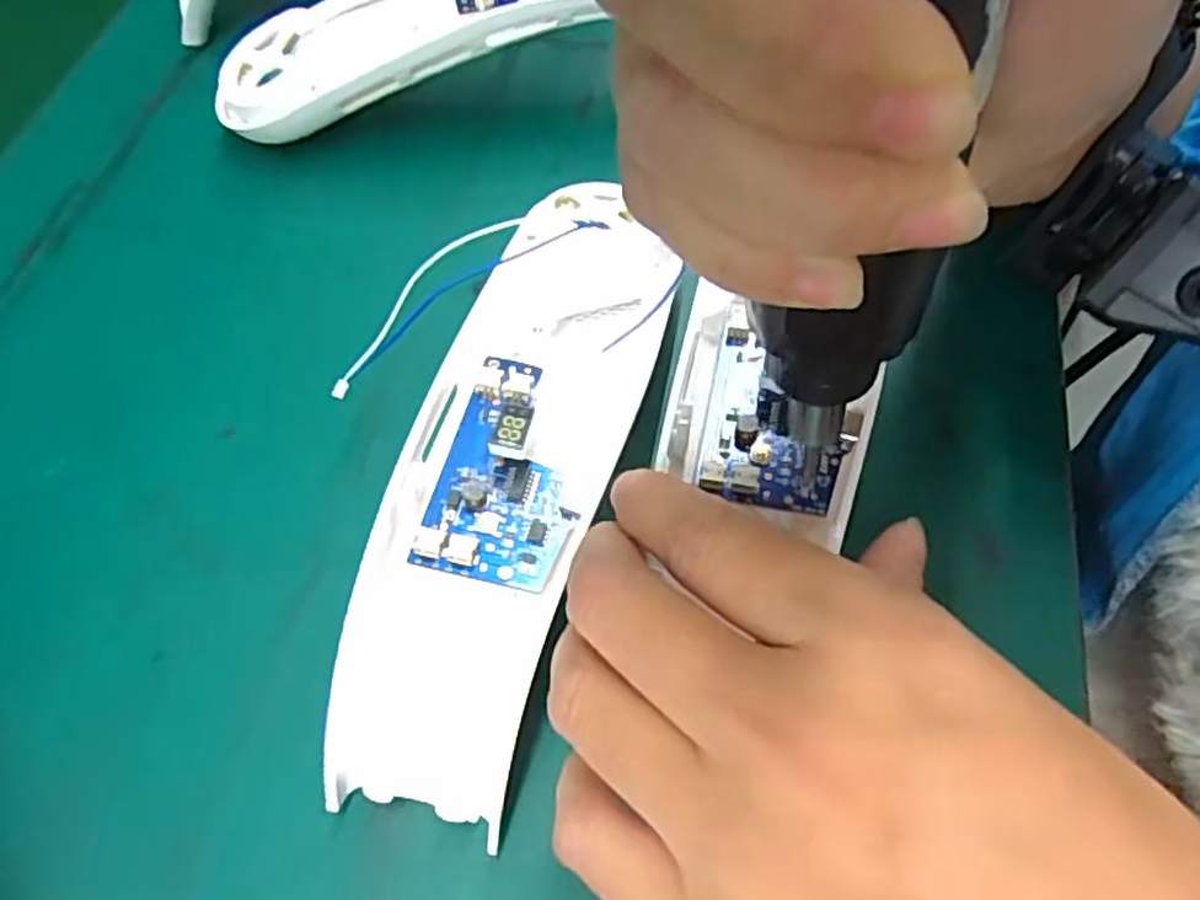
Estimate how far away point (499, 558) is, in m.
0.196
